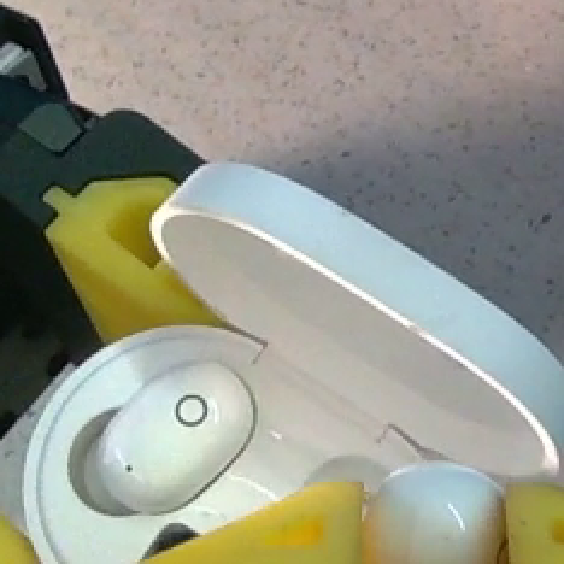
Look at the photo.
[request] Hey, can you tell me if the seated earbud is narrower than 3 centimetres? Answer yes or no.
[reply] yes
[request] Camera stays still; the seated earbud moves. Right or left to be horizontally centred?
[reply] right
